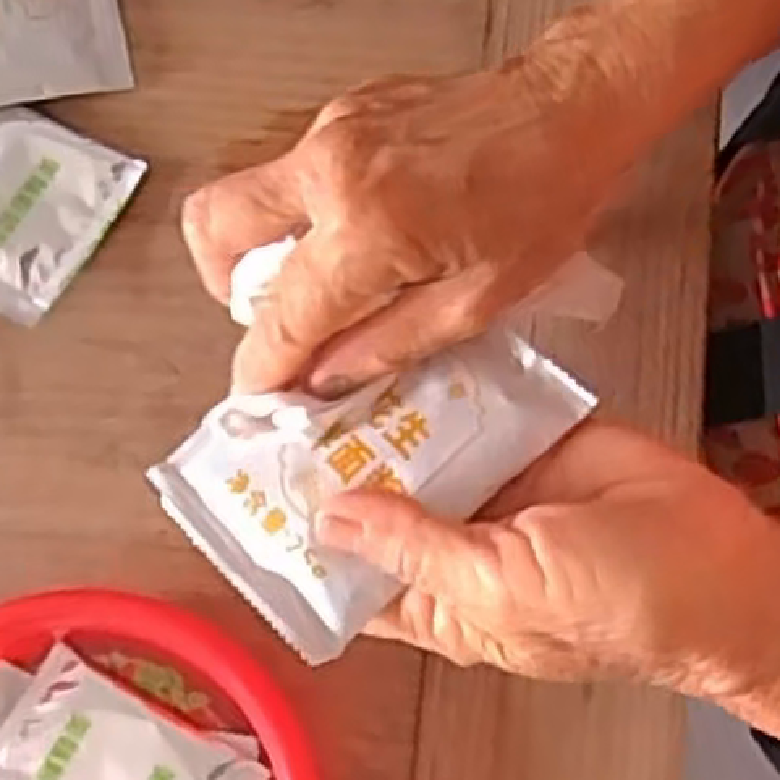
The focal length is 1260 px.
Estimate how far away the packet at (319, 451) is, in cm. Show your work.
Opposite edges: (241, 597), (516, 333)
Real size ≈ 10.6 cm
Apparent size = √((516 - 241)² + (597 - 333)²) = 381 px
Distance = focal length × real size / apparent size = 1260 × 10.6 / 381 = 35.1 cm
